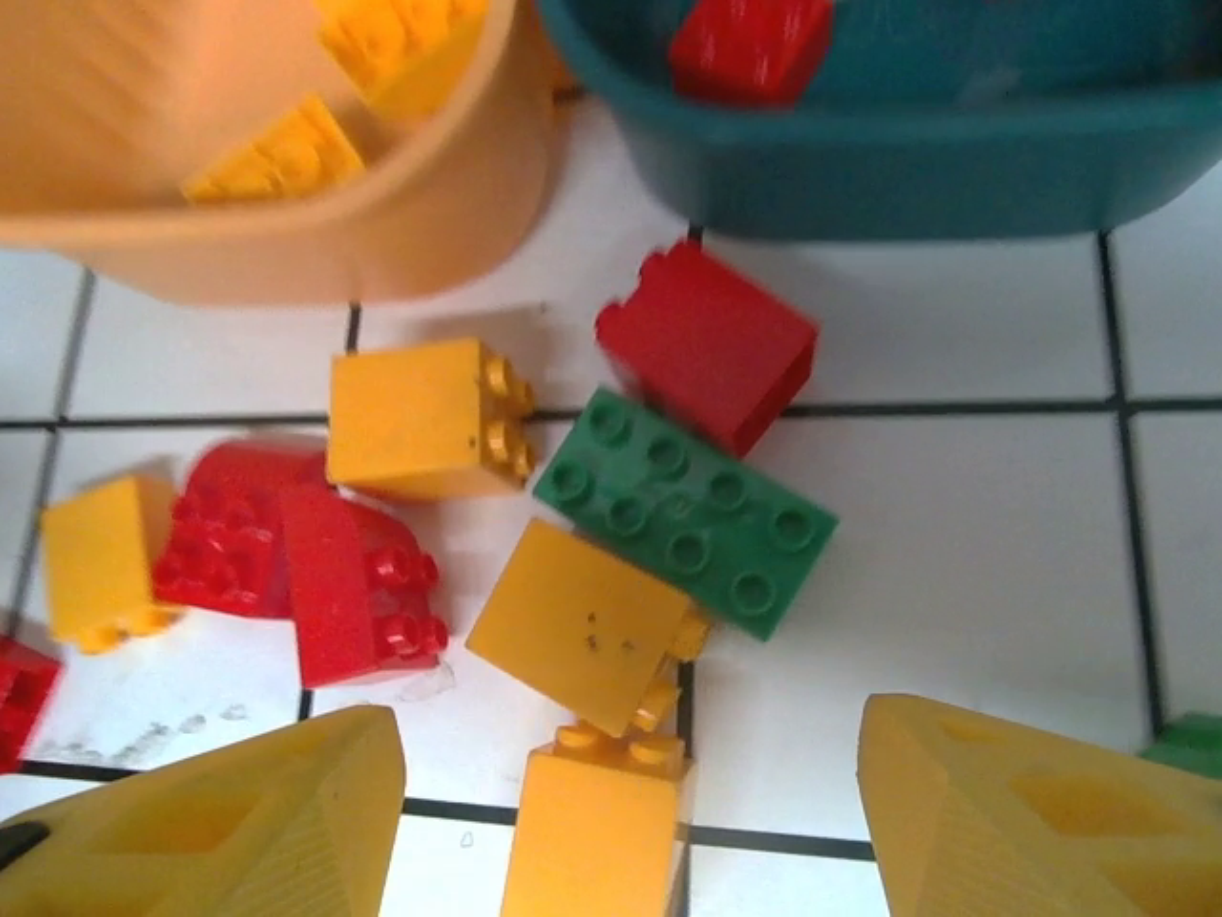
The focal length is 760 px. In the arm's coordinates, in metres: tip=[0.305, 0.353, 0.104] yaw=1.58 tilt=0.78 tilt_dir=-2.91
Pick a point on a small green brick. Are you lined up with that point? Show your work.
Small green brick: pixel (673, 505)
Where the gripper would land if it went straight down: (709, 720)
Gap right in the picture ≈ -0.004 m
Gap up in the picture ≈ 0.047 m
Picture right, in the arm's axes = (cos(yaw), sin(yaw)) = (cos(1.58), sin(1.58)) = (-0.009, 1.000)
Picture up, in the arm's axes = (-sin(yaw), cos(yaw)) = (-1.000, -0.009)
Move = gap right * picture right + gap up * picture up = -0.004 * (-0.009, 1.000) + 0.047 * (-1.000, -0.009) = (-0.047, -0.004) m
Goal = tip + move = (0.305, 0.353) + (-0.047, -0.004) = (0.258, 0.349) m
Length of the move = sqrt((-0.047)^2 + (-0.004)^2) = 0.047 m
Lined up (within 0.02 m)? 0.047 >= 0.02, so no
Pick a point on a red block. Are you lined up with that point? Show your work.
Red block: pixel (711, 348)
Where the gripper would land if it went straight down: (709, 720)
Gap right in the picture ≈ 0.008 m
Gap up in the picture ≈ 0.078 m
Picture right, in the arm's axes = (cos(yaw), sin(yaw)) = (cos(1.58), sin(1.58)) = (-0.009, 1.000)
Picture up, in the arm's axes = (-sin(yaw), cos(yaw)) = (-1.000, -0.009)
Move = gap right * picture right + gap up * picture up = 0.008 * (-0.009, 1.000) + 0.078 * (-1.000, -0.009) = (-0.078, 0.007) m
Goal = tip + move = (0.305, 0.353) + (-0.078, 0.007) = (0.227, 0.360) m
Length of the move = sqrt((-0.078)^2 + 0.007^2) = 0.078 m
Lined up (within 0.02 m)? 0.078 >= 0.02, so no
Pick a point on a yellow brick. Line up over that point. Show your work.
Yellow brick: pixel (426, 419)
Where the gripper would land if it went straight down: (709, 720)
Gap right in the picture ≈ -0.057 m
Gap up in the picture ≈ 0.069 m
Picture right, in the arm's axes = (cos(yaw), sin(yaw)) = (cos(1.58), sin(1.58)) = (-0.009, 1.000)
Picture up, in the arm's axes = (-sin(yaw), cos(yaw)) = (-1.000, -0.009)
Move = gap right * picture right + gap up * picture up = -0.057 * (-0.009, 1.000) + 0.069 * (-1.000, -0.009) = (-0.068, -0.058) m
Goal = tip + move = (0.305, 0.353) + (-0.068, -0.058) = (0.237, 0.295) m
Length of the move = sqrt((-0.068)^2 + (-0.058)^2) = 0.089 m
Already lined up (within 0.02 m)? 0.089 >= 0.02, so no
